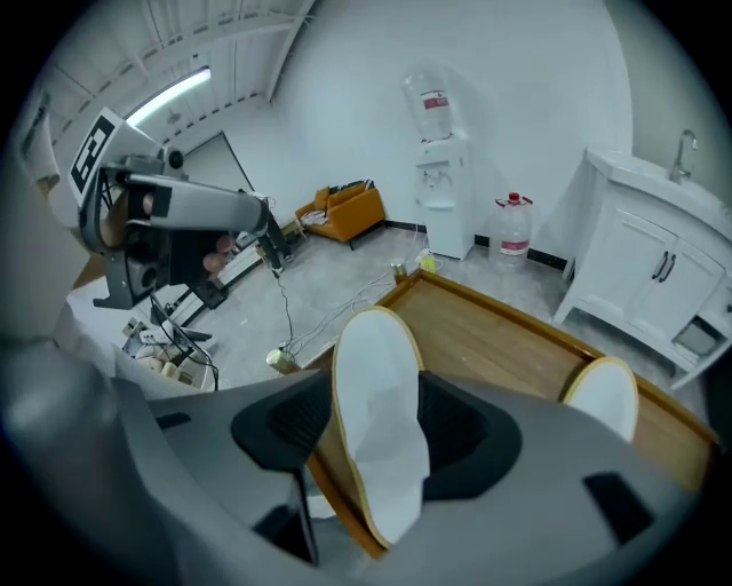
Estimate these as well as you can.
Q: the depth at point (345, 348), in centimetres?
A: I'd say 21 centimetres.
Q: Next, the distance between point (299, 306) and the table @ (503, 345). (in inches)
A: I get 66 inches.
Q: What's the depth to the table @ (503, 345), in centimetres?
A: The depth is 17 centimetres.
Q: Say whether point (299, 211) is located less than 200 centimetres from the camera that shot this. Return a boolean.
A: False
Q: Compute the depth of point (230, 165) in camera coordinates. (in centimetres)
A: Point (230, 165) sits about 221 centimetres away.
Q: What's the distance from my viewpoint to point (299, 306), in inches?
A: About 63 inches from the camera.
